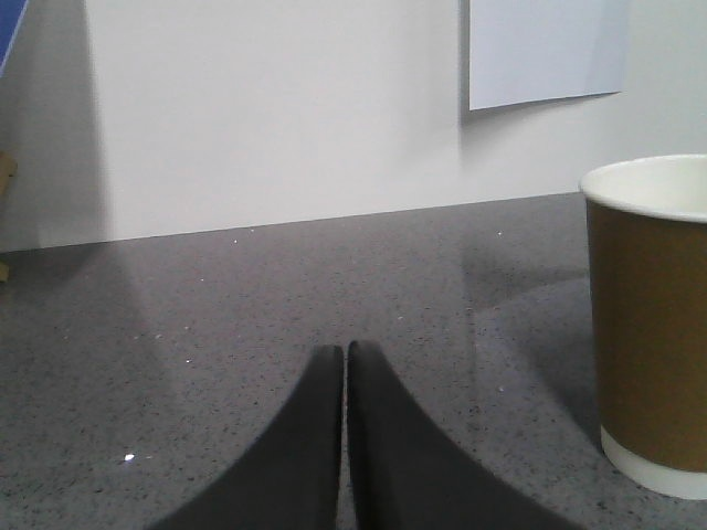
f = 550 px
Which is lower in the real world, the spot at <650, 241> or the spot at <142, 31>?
the spot at <650, 241>
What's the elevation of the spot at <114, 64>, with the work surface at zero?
18.0 centimetres
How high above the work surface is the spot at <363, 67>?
15.5 centimetres
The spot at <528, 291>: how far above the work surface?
0.0 centimetres
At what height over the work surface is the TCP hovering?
11.3 centimetres
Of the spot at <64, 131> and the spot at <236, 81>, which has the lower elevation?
the spot at <64, 131>
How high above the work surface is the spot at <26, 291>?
0.0 centimetres
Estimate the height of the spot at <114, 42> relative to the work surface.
20.2 centimetres
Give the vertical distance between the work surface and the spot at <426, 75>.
14.0 centimetres
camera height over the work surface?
18.2 centimetres
